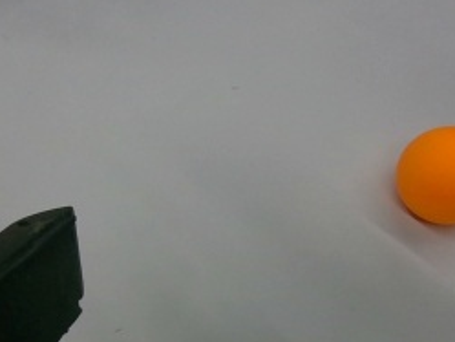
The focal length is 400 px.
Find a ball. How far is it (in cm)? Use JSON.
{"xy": [452, 174], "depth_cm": 14.7}
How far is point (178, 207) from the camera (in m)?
0.18
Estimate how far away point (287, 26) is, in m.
0.25
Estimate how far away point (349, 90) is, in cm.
21.6
